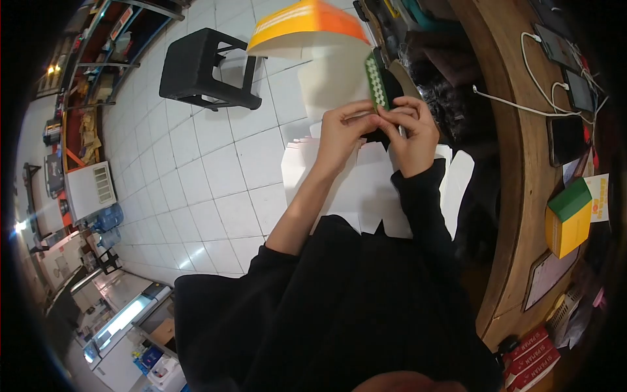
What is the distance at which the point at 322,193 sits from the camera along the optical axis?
0.927 ft

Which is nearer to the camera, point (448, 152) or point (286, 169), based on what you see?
point (448, 152)

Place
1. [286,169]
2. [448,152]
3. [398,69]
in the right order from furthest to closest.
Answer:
[398,69] → [286,169] → [448,152]

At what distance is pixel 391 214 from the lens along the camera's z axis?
0.35m

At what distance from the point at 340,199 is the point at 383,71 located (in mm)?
699

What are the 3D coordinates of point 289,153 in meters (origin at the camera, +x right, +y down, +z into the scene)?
(-0.054, -0.077, 0.346)

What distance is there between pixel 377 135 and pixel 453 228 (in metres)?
0.21

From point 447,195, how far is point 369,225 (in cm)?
15.5

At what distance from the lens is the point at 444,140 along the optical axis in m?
0.52

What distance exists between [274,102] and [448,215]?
97.5 centimetres

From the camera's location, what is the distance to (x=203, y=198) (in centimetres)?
124.0

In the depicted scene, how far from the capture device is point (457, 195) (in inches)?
10.75

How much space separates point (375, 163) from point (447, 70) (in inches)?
21.66

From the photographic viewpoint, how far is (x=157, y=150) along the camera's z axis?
47.65 inches

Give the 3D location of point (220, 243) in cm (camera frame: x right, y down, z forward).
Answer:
(-72.7, 33.6, 130.8)

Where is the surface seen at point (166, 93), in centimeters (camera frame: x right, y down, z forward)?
(-64.8, -43.6, 56.9)

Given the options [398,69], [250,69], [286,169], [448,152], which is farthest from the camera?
[250,69]

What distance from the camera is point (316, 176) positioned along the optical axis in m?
0.27

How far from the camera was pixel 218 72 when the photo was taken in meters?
0.93

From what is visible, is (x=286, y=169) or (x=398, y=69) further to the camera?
(x=398, y=69)

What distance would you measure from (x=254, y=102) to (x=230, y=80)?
253 mm

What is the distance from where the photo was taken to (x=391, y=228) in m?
0.36
